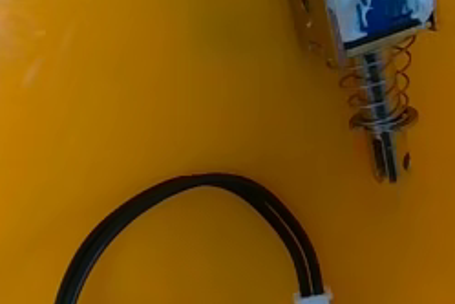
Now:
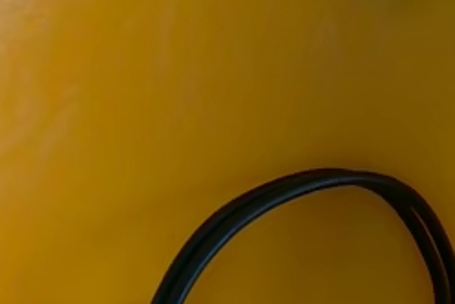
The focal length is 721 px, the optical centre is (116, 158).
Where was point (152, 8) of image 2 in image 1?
[44, 70]
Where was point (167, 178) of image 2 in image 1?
[70, 199]
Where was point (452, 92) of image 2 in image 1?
[286, 114]
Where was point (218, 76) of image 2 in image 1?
[101, 117]
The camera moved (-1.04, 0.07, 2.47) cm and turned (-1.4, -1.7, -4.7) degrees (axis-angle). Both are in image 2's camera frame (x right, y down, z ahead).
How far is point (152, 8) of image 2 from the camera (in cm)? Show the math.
Match in image 1: (44, 70)
Lens distortion: small
Corrected for the turn = (44, 70) rotated by (1.4, 1.7, 4.7) degrees = (73, 48)
Disparity in x = 73 - 152 = -79 px
Pixels from centre = 73 - 116 = -43 px
Depth = (focal length · move right - pixels from centre · move ahead) / disparity = (721 · (-1.04) - (-43) · 2.47) / (-79) = (-749.84 - (-106.21)) / (-79) = -643.63 / (-79) = 8.1 cm
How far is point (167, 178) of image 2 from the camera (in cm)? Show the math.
Match in image 1: (70, 199)
Lens distortion: small
Corrected for the turn = (70, 199) rotated by (1.4, 1.7, 4.7) degrees = (89, 178)
Disparity in x = 89 - 167 = -78 px
Pixels from centre = 89 - 116 = -27 px
Depth = (focal length · move right - pixels from centre · move ahead) / disparity = (721 · (-1.04) - (-27) · 2.47) / (-78) = (-749.84 - (-66.69)) / (-78) = -683.15 / (-78) = 8.8 cm
